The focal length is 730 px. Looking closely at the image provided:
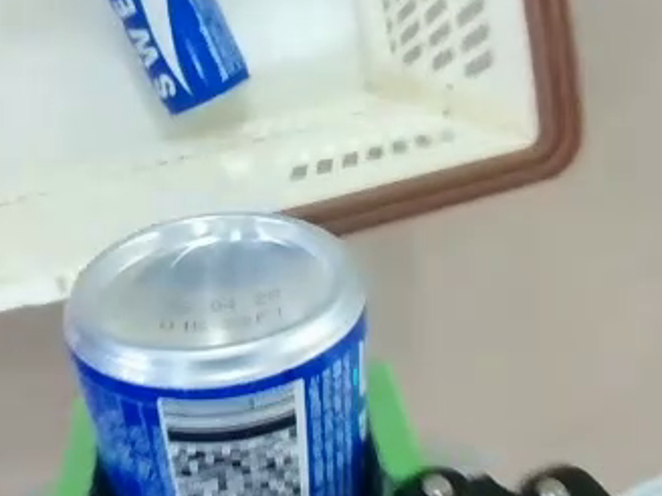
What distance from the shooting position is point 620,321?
1.995 feet

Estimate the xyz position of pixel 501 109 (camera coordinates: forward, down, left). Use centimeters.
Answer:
(29.7, -5.6, -7.2)

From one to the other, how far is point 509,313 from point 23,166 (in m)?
0.361

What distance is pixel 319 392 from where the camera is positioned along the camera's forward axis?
109mm

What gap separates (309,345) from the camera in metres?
0.106

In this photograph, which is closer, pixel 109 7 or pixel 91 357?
pixel 91 357

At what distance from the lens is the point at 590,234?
55.9cm

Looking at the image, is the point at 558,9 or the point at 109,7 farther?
the point at 109,7

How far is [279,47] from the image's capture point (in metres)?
0.420

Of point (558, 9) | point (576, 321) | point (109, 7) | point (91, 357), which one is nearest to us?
point (91, 357)

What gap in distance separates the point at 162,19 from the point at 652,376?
55.3 centimetres

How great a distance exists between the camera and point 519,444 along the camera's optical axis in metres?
0.600

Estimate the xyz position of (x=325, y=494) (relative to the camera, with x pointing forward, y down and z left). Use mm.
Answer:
(118, 41, 0)

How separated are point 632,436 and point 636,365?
0.083 m

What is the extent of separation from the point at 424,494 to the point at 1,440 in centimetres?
40.2

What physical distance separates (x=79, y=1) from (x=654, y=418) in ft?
2.086

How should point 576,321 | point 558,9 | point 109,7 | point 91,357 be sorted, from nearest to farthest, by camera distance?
point 91,357 < point 558,9 < point 109,7 < point 576,321

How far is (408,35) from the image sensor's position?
369mm

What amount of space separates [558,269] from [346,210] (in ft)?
1.096

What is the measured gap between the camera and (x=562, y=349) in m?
0.586

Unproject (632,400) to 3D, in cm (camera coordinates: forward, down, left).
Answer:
(65.2, 14.5, -29.1)

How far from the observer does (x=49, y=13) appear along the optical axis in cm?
36.9
